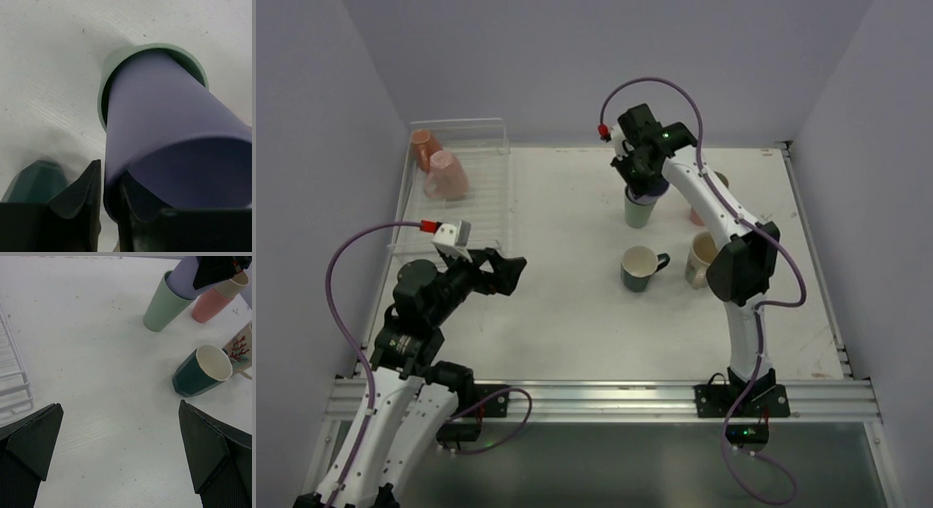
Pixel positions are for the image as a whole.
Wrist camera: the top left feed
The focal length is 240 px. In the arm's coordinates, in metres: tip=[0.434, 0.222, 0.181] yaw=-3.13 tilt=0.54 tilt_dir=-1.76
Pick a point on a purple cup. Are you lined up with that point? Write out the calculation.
Purple cup: at (181, 132)
Spot straight below the gripper: (106, 157)
Offset right in the image ≈ 0.029 m
Offset up in the image ≈ 0.032 m
Image right, in the arm's axes = (cos(yaw), sin(yaw)) = (cos(-3.13), sin(-3.13)) = (-1.000, -0.012)
Image up, in the arm's axes = (-sin(yaw), cos(yaw)) = (0.012, -1.000)
Move = offset right × image right + offset up × image up = 0.029 × (-1.000, -0.012) + 0.032 × (0.012, -1.000) = (-0.029, -0.032) m
Goal = tip + move = (0.434, 0.222) + (-0.029, -0.032) = (0.405, 0.190) m
Length of the move = √((-0.029)² + (-0.032)²) = 0.043 m
Lined up (within 0.02 m)? 0.043 ≥ 0.02, so no
